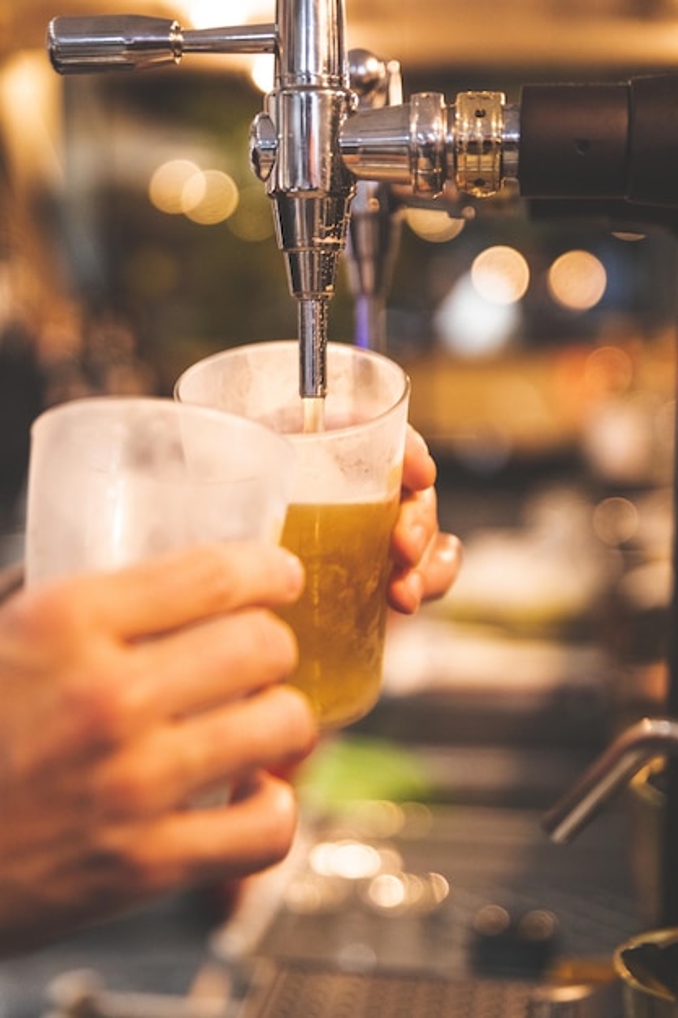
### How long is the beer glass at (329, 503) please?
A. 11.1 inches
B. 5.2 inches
B

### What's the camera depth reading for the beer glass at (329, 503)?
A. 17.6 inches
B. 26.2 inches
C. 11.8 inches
B

